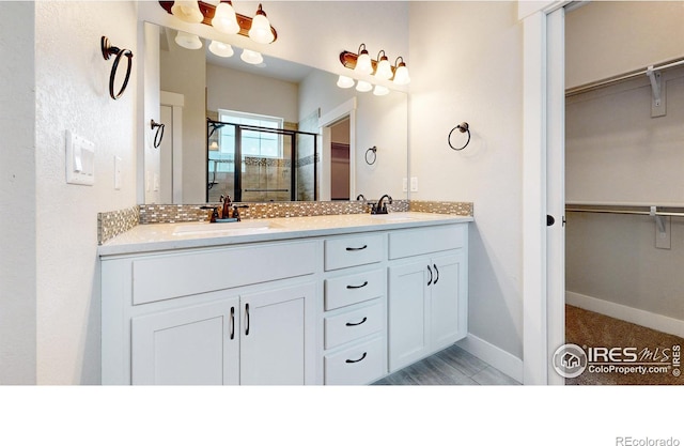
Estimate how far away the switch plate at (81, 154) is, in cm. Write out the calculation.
Edges: (77, 134), (77, 185)
Actual span ≈ 12.5 cm
Apparent span = 185 - 134 = 51 px
Focal length ≈ 270 px
Distance from the camera = focal length · actual span / apparent span = 270 · 12.5 / 51 = 66.2 cm
